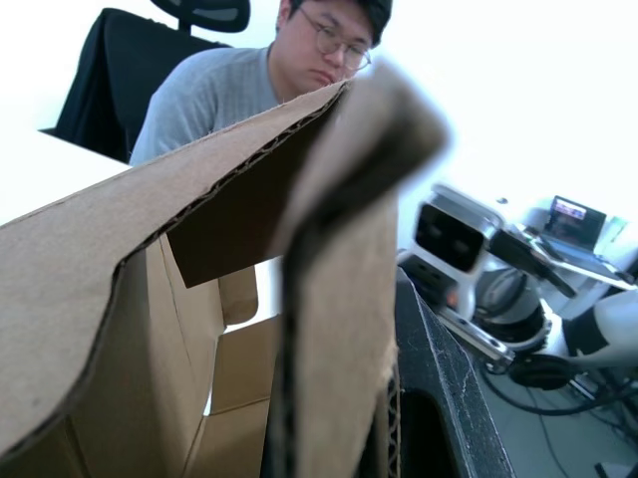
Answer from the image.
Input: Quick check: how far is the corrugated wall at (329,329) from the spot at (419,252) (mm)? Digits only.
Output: 169
